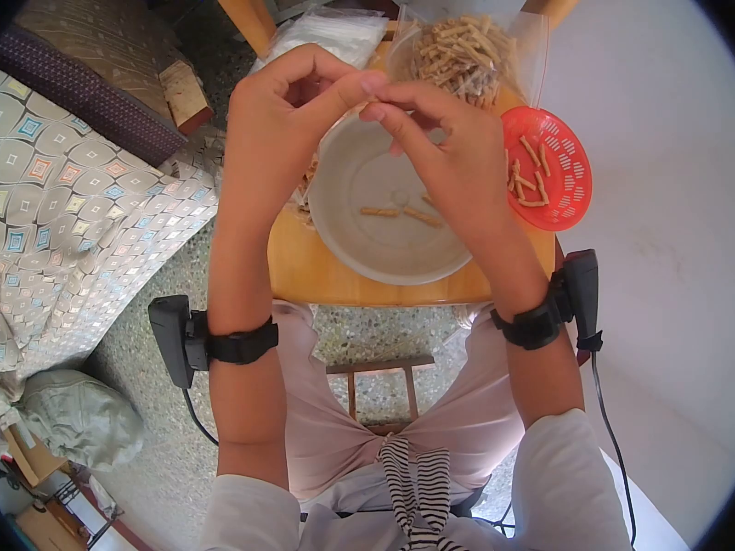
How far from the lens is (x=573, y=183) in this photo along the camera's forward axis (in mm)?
305

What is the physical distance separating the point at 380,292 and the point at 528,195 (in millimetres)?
238

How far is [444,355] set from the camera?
800 mm

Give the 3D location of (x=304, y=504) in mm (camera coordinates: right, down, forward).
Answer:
(-102, 384, 349)

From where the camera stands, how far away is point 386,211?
329 millimetres

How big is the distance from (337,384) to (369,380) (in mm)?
98

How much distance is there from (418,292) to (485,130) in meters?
0.233

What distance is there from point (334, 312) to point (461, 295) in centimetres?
50.2

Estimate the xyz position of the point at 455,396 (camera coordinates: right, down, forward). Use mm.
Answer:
(131, 179, 377)

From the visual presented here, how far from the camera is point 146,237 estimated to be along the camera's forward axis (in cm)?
50.8

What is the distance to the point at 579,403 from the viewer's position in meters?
0.196

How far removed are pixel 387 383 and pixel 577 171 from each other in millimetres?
734

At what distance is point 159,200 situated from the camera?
0.440 meters

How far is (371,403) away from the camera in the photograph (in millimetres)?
820

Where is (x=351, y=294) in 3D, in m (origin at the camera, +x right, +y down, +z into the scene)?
(-0.019, 0.023, 0.348)

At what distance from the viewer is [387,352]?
0.800 m

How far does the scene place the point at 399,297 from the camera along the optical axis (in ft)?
1.135
